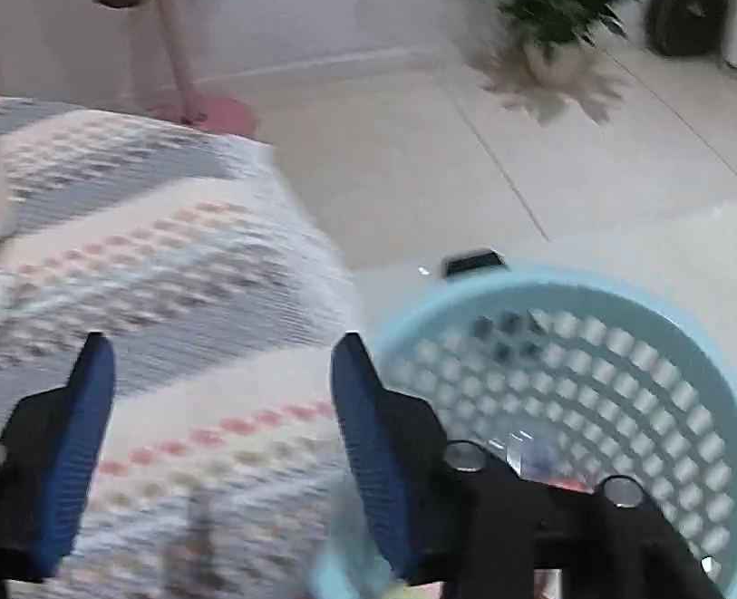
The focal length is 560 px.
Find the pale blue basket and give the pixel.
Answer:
(720, 398)

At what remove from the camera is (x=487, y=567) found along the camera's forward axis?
0.205 feet

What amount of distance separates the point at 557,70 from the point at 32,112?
66.82 inches

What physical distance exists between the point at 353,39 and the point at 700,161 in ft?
3.986

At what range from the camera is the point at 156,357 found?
0.225 metres

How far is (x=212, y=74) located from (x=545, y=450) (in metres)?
1.657

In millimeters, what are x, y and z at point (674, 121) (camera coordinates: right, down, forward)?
(1073, -530, 1622)

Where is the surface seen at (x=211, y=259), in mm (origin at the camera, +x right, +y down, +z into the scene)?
(-75, -19, 260)

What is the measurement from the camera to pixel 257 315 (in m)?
0.242

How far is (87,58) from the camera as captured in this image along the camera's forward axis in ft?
4.988

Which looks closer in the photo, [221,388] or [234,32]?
[221,388]

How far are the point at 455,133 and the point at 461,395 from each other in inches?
51.12

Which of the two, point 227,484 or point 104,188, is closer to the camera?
point 227,484

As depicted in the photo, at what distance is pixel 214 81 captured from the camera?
1.706 meters

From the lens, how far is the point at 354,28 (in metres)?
1.690

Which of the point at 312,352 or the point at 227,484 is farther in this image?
the point at 312,352

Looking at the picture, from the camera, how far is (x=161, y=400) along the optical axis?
0.696 ft

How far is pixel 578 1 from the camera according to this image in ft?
4.694

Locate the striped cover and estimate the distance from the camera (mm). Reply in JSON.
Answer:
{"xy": [194, 262], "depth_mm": 259}
